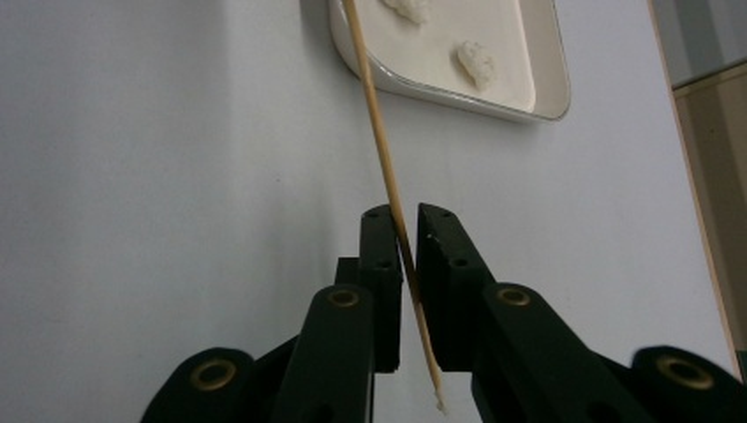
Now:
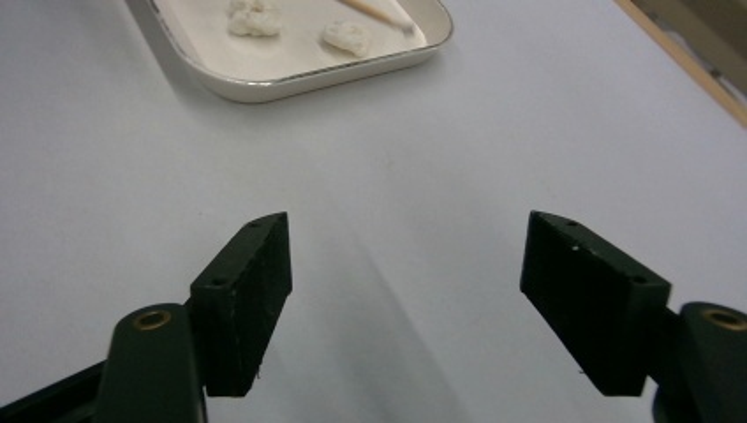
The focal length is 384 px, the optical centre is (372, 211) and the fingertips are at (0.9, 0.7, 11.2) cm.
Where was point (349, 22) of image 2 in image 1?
[487, 50]
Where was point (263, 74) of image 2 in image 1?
[392, 62]
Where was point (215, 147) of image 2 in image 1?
[317, 112]
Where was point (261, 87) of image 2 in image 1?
[388, 77]
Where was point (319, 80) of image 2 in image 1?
[439, 98]
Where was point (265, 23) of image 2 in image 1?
[418, 10]
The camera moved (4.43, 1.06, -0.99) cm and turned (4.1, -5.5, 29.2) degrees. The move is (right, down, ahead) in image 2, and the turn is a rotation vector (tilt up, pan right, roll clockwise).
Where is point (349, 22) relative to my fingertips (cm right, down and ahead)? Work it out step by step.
Same point in image 1: (487, 50)
Lens distortion: small
Without the rotation = (487, 50) rotated by (-4.1, 5.5, -29.2) degrees = (436, 33)
Disparity in x = 436 - 349 = 87 px
Pixels from centre = 436 - 372 = 64 px
Depth = (focal length * move right - pixels from centre * move ahead) / disparity = (384 * 4.43 - 64 * (-0.99)) / 87 = (1701.12 - (-63.36)) / 87 = 1764.48 / 87 = 20.3 cm
Right of the camera = (x - centre x) * depth / focal length = (349 - 372) * 20.3 / 384 = -1.2 cm
Down from the camera = (y - centre y) * depth / focal length = (22 - 211) * 20.3 / 384 = -10.0 cm
Offset = (right, down, depth) - fingertips = (-1.2, -10.0, 20.3) - (0.9, 0.7, 11.2) = (-2.1, -10.7, 9.1) cm
If I closed now, would that point be between the fingertips? no
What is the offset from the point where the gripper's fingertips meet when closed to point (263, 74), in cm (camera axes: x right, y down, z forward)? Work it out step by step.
Same point in image 1: (392, 62)
Lens distortion: small
Without the rotation = (392, 62) rotated by (-4.1, 5.5, -29.2) degrees = (360, 92)
Disparity in x = 360 - 263 = 97 px
Pixels from centre = 360 - 372 = -12 px
Depth = (focal length * move right - pixels from centre * move ahead) / disparity = (384 * 4.43 - (-12) * (-0.99)) / 97 = (1701.12 - 11.88) / 97 = 1689.24 / 97 = 17.4 cm
Right of the camera = (x - centre x) * depth / focal length = (263 - 372) * 17.4 / 384 = -4.9 cm
Down from the camera = (y - centre y) * depth / focal length = (74 - 211) * 17.4 / 384 = -6.2 cm
Offset = (right, down, depth) - fingertips = (-4.9, -6.2, 17.4) - (0.9, 0.7, 11.2) = (-5.8, -6.9, 6.2) cm
If I closed now, would that point be between the fingertips? no
